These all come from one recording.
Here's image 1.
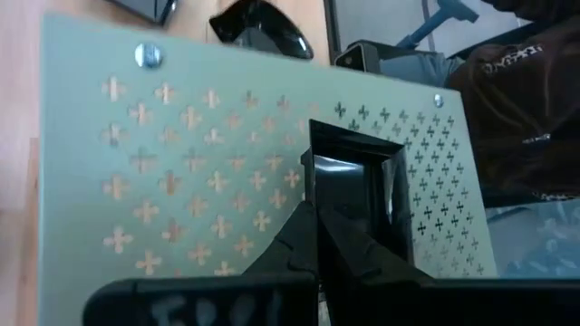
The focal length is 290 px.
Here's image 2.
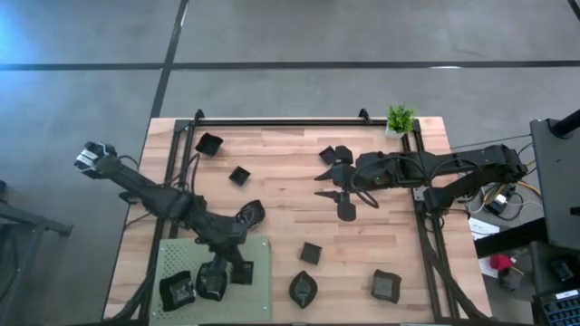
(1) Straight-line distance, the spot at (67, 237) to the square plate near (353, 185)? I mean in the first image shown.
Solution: approximately 10.4cm
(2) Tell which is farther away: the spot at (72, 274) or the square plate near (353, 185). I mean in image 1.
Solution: the square plate near (353, 185)
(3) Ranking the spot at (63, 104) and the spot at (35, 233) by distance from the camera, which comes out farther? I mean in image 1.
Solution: the spot at (35, 233)
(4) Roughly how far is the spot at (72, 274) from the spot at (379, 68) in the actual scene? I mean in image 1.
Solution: approximately 32.0cm
